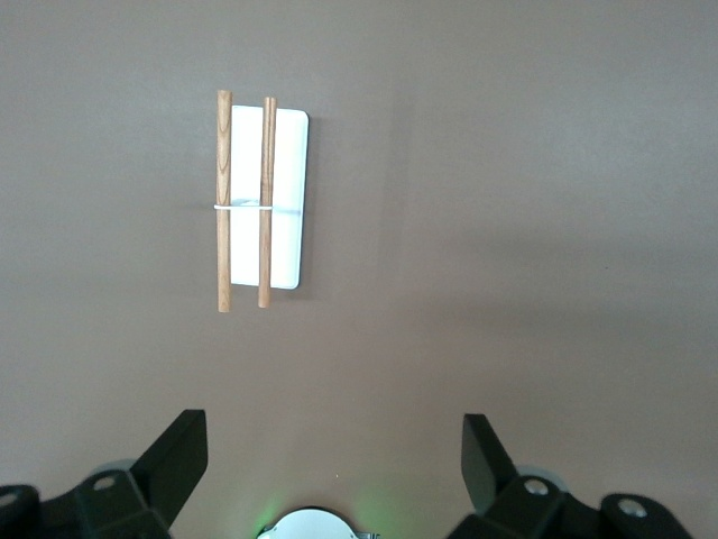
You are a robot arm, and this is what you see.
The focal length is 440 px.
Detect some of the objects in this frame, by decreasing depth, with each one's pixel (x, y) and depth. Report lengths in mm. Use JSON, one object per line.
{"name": "white rectangular board", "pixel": [292, 126], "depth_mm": 562}
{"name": "wooden stick", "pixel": [269, 111], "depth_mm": 469}
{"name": "wooden stick", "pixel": [224, 97], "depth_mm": 443}

